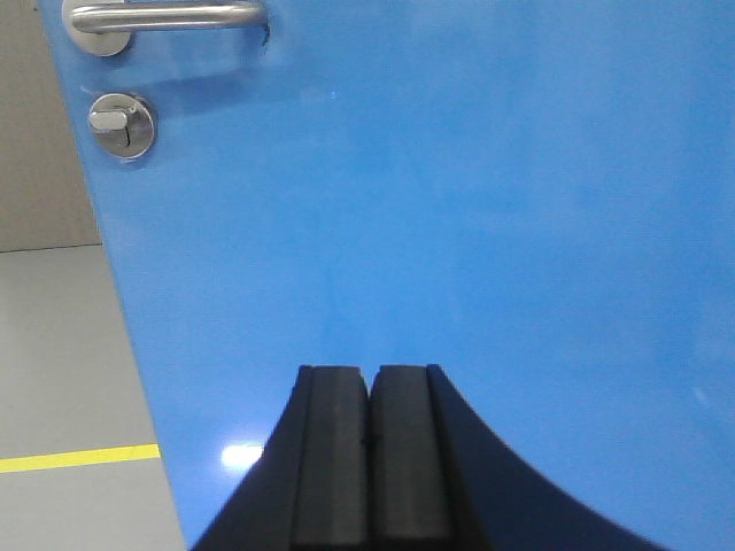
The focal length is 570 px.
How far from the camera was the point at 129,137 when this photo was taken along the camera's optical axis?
0.46 m

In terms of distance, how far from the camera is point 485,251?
513 mm

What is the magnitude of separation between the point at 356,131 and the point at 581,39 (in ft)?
0.62

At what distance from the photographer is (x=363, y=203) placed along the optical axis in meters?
0.49

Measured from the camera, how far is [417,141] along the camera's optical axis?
471 millimetres

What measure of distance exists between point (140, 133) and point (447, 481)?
441 mm

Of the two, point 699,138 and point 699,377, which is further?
point 699,377

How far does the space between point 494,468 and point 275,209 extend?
426mm

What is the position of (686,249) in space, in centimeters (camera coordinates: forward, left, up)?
(51.9, -28.8, 0.8)

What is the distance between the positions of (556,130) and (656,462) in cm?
36.5

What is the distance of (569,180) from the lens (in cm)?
48.8

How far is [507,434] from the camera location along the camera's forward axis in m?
0.59

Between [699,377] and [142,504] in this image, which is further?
[142,504]

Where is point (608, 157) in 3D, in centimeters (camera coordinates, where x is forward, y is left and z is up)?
(48.2, -20.2, 8.5)

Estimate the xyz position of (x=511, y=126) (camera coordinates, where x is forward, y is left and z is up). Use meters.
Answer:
(0.469, -0.118, 0.108)

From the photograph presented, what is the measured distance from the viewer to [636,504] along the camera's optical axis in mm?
609

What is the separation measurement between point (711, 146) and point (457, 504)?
0.51 m

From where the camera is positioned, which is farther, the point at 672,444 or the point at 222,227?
the point at 672,444

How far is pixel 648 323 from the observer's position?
0.55 meters

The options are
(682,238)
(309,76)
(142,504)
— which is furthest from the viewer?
(142,504)

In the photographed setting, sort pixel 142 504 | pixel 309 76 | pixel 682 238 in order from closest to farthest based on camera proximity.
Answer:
pixel 309 76 < pixel 682 238 < pixel 142 504

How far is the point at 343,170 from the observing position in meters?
0.48

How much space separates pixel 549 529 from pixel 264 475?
0.04 m
